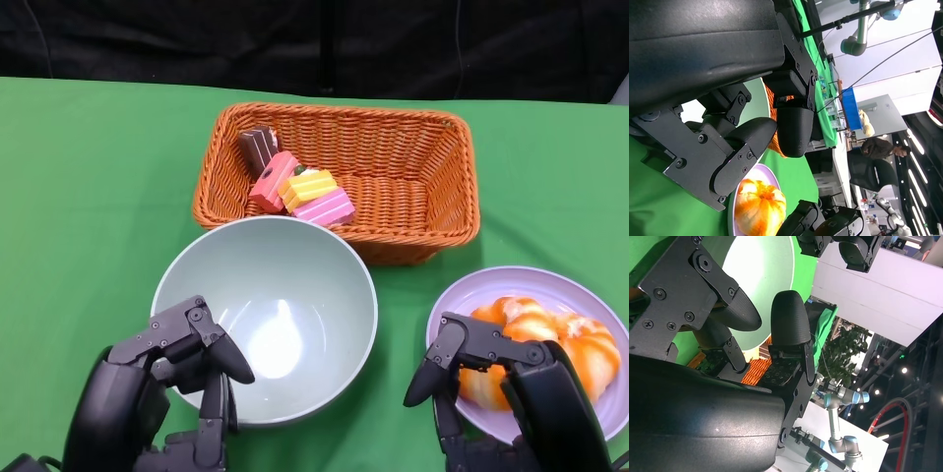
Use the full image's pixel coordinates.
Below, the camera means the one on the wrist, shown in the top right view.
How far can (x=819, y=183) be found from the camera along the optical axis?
1455mm

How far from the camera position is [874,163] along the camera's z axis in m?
2.090

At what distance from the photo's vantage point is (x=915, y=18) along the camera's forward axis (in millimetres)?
1608

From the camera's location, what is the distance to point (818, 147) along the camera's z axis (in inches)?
46.34

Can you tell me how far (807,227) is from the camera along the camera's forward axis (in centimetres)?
26.4

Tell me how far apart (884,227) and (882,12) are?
2.454 meters

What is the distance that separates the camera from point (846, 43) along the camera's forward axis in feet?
4.636

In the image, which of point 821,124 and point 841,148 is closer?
point 821,124

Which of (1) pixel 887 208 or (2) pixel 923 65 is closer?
(2) pixel 923 65

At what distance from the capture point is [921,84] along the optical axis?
195.4cm

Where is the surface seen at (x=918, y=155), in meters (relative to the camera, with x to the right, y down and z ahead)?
(3.214, 0.916, 4.732)

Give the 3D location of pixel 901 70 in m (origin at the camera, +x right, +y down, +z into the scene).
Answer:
(1.098, -0.465, 1.868)

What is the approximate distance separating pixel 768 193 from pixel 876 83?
1.931 m

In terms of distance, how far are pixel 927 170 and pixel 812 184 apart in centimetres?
503.9

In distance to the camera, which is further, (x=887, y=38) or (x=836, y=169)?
(x=887, y=38)

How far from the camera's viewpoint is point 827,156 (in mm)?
1577

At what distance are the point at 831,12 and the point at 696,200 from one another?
164.2 cm
